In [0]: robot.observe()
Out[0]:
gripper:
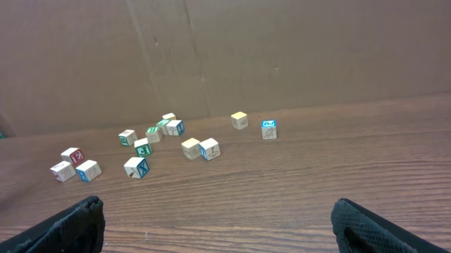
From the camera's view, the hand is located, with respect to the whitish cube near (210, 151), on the right.
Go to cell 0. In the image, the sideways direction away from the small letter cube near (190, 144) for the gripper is right.
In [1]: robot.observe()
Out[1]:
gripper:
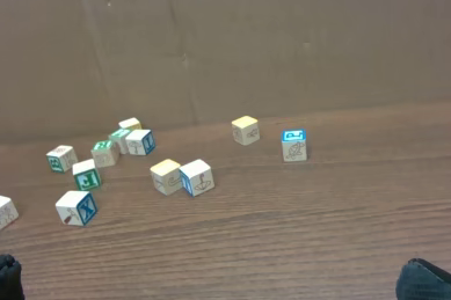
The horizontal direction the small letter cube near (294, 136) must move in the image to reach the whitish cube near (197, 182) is left.
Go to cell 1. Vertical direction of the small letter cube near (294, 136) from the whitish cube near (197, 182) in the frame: up
